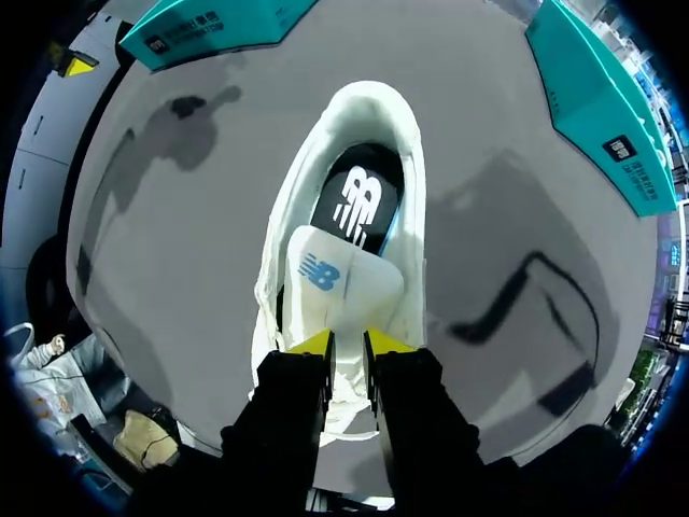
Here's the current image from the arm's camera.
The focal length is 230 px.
point (202, 284) distance from lens: 0.212 m
point (457, 338) camera depth: 0.194 m
sensor-to-point (450, 235) distance: 0.198 m
sensor-to-point (247, 369) distance: 0.206 m
